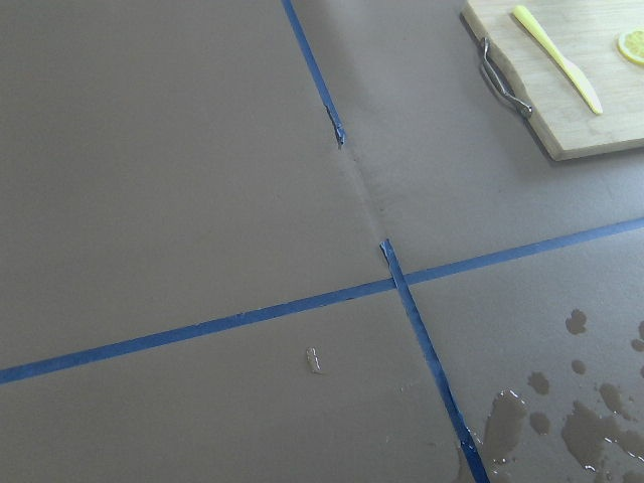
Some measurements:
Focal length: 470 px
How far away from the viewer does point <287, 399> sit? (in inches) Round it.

13 in from the camera.

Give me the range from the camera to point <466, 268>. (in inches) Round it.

Depth: 16 in.

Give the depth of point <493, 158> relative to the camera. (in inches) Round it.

About 19 in from the camera.

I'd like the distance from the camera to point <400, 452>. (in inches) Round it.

It's roughly 13 in from the lens.

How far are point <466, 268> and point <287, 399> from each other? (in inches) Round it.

Roughly 8 in.

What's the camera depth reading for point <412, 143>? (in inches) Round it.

Depth: 18 in.

